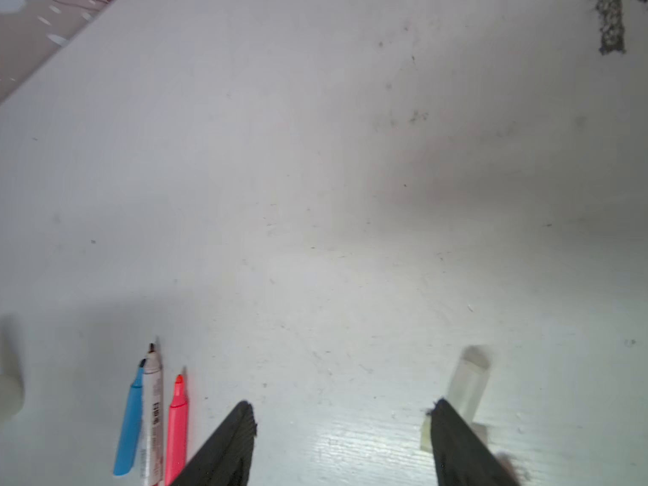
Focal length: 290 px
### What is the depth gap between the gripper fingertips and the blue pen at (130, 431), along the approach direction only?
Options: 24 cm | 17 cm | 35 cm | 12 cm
12 cm

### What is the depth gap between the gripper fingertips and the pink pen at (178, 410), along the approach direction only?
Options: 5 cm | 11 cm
11 cm

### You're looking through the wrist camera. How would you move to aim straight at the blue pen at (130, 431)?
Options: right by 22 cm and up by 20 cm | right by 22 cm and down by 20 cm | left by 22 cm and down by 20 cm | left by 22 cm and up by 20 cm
left by 22 cm and down by 20 cm

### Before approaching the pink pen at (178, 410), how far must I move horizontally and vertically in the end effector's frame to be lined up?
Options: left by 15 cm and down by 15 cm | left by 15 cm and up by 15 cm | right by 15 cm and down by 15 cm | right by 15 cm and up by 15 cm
left by 15 cm and down by 15 cm

